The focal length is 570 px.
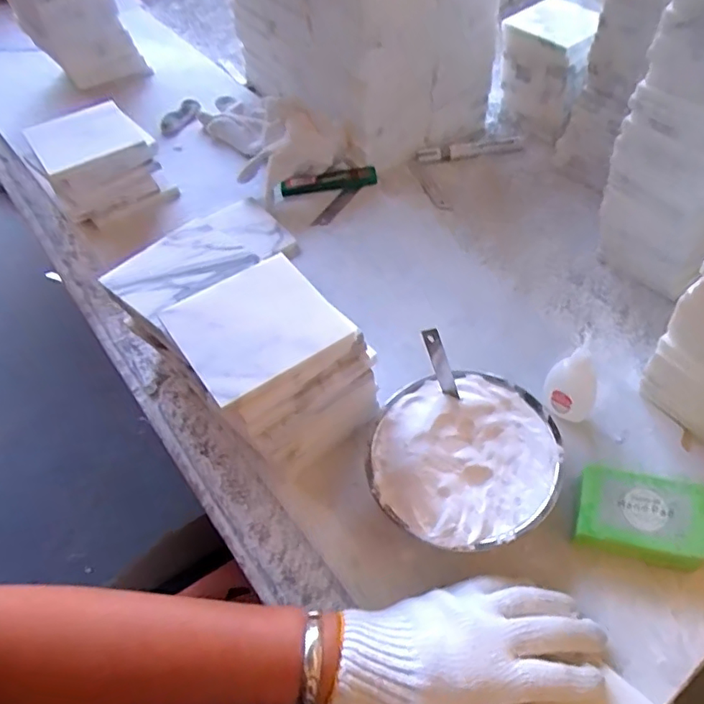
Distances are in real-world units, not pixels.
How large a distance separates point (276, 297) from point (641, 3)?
0.486m

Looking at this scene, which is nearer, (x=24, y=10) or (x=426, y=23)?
(x=426, y=23)

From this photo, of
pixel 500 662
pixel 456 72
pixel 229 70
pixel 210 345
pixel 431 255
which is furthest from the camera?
pixel 229 70

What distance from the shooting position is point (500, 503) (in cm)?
40.8

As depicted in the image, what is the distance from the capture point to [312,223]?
684 mm

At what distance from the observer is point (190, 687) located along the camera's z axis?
30.8 centimetres

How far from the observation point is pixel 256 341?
0.405 meters

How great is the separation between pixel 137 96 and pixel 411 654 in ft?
2.898

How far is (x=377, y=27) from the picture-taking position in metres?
0.598

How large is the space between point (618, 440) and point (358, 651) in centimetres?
27.9

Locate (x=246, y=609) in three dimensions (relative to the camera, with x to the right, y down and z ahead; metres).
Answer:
(-0.062, 0.158, 0.354)

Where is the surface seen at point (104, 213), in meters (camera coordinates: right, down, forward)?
(-0.278, -0.156, 0.726)

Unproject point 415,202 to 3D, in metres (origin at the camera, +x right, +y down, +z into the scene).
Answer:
(0.083, -0.179, 0.706)

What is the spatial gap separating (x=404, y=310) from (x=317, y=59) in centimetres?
32.2

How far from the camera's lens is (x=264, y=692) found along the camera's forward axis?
319mm

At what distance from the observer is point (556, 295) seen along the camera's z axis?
1.893ft

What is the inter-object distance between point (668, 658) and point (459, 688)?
0.515 ft

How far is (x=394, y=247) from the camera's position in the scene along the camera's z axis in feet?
2.132

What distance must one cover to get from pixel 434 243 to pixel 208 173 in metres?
0.325

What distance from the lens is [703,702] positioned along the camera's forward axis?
0.982 metres

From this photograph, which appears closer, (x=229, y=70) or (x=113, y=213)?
(x=113, y=213)

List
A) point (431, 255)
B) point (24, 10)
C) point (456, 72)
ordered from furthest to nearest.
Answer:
point (24, 10) > point (456, 72) > point (431, 255)

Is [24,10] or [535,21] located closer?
[535,21]
